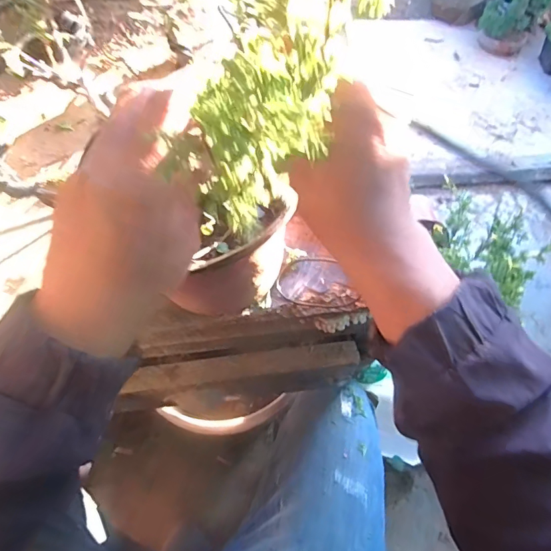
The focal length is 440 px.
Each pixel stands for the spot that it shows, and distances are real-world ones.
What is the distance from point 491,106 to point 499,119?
6.2cm

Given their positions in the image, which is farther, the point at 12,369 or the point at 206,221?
the point at 206,221

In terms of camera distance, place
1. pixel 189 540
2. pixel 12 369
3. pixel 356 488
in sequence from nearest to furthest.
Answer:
1. pixel 12 369
2. pixel 356 488
3. pixel 189 540

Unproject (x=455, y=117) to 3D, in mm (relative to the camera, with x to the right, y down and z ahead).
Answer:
(560, -490, 1330)

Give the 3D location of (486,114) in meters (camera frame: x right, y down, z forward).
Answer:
(0.663, -0.503, 1.338)

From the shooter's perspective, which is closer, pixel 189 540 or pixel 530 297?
pixel 189 540

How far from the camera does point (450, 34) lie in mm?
1581

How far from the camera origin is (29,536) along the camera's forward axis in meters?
0.240

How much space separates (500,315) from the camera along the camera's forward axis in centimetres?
22.9

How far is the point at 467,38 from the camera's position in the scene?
5.131 feet

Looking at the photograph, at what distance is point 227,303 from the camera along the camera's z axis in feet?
1.165

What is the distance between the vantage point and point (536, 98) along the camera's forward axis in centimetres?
136.9

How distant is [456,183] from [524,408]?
3.539ft

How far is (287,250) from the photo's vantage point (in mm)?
391

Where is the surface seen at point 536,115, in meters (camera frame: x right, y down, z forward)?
(0.821, -0.502, 1.331)

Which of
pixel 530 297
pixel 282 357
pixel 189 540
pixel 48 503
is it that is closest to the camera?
pixel 48 503

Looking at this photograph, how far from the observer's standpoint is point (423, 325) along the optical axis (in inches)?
8.57

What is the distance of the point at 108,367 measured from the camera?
221mm

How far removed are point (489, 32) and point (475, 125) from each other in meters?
0.420

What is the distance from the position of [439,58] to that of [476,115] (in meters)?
0.318

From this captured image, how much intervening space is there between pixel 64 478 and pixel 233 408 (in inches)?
23.13

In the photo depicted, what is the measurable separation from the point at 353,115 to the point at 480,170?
1130 mm

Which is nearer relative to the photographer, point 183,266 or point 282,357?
point 183,266
